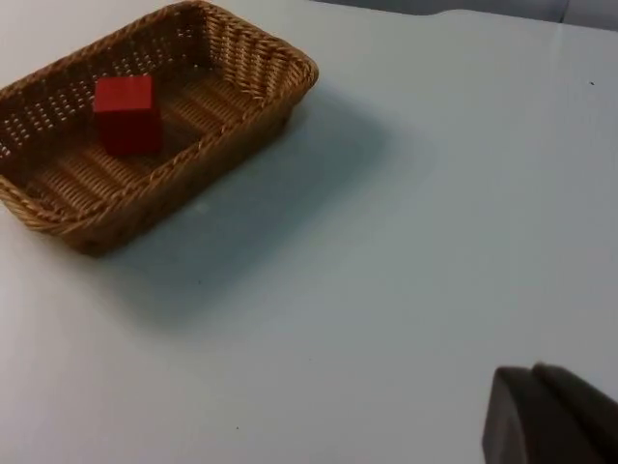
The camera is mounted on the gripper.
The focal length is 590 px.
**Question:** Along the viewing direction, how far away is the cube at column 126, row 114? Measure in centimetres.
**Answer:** 52.4 centimetres.

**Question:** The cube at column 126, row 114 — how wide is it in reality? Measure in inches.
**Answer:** 2.2 inches.

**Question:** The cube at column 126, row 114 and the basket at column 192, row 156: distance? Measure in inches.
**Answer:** 3.5 inches.

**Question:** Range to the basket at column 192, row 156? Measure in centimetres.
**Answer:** 48.3 centimetres.

